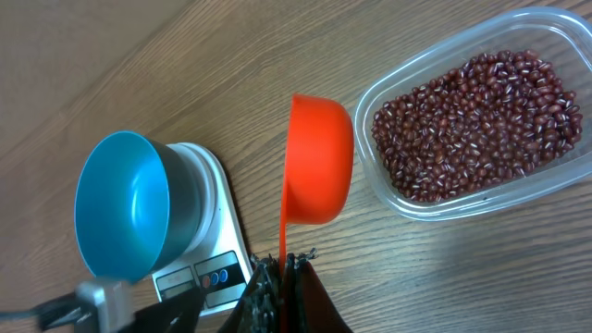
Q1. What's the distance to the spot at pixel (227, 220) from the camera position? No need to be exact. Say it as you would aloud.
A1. thirty-five centimetres

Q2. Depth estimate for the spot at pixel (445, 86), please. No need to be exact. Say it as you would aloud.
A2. twenty-four centimetres

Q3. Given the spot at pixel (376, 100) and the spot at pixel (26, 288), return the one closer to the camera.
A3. the spot at pixel (376, 100)

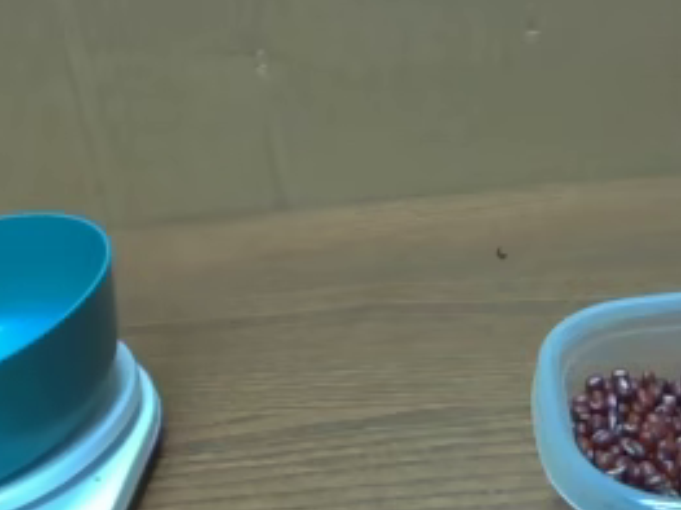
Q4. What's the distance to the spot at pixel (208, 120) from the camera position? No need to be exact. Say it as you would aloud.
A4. sixty-three centimetres

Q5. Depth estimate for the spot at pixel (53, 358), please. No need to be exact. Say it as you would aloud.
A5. thirty-three centimetres

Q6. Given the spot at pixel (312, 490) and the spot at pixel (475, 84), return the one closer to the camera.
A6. the spot at pixel (312, 490)

